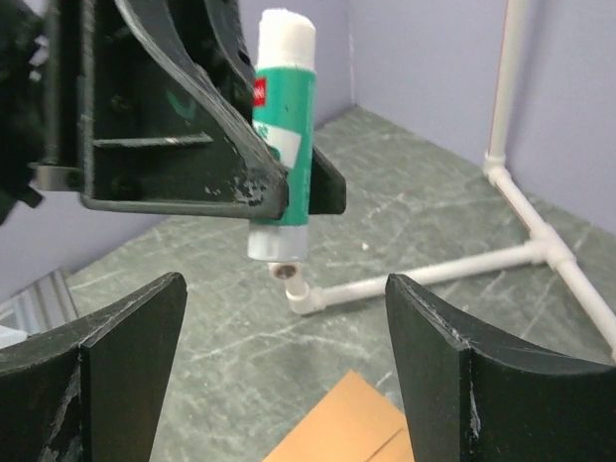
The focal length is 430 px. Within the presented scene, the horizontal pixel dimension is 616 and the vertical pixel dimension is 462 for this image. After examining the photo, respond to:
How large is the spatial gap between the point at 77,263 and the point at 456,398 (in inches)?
33.44

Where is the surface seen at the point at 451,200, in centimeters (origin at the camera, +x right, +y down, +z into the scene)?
(24.4, -5.1, 73.5)

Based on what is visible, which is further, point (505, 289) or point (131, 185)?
point (505, 289)

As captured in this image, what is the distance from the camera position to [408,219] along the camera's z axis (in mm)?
723

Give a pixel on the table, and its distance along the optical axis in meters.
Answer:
(447,217), 0.710 meters

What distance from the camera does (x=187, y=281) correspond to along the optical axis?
2.348 ft

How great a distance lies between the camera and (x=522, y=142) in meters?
0.689

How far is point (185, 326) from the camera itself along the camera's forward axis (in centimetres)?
65.3

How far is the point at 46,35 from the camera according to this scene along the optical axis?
0.157 meters

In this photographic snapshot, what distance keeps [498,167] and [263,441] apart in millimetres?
559

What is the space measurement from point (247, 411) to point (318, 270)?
0.775 ft

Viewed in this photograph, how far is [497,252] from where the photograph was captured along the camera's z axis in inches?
24.37

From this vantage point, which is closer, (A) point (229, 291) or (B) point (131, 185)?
(B) point (131, 185)

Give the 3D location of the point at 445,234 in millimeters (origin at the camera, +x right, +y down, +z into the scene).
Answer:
(219, 5, 687)

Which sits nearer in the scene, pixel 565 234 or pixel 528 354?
pixel 528 354

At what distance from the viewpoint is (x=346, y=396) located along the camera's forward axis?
54.0 centimetres

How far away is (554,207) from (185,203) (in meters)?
0.695

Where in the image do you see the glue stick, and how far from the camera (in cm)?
[281, 123], 12.8 cm

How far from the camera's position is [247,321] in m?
0.640
